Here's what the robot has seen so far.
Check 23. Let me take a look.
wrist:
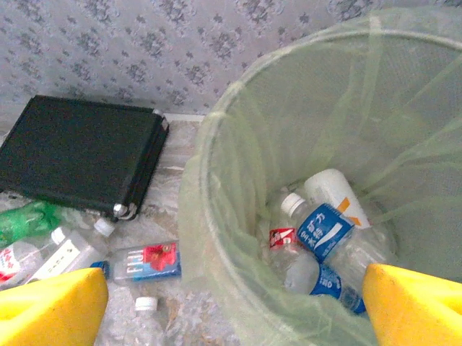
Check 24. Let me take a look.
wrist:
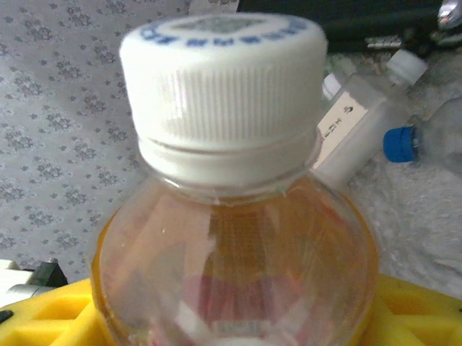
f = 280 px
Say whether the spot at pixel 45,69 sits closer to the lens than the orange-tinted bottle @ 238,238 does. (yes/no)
no
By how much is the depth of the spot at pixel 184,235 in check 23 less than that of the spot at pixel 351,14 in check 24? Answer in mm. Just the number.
45
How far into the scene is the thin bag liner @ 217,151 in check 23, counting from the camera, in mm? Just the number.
218
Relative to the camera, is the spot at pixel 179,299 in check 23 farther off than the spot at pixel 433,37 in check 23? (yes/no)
yes
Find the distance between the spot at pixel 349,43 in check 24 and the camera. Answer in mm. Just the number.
289
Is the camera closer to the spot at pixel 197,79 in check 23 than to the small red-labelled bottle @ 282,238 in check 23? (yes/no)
no
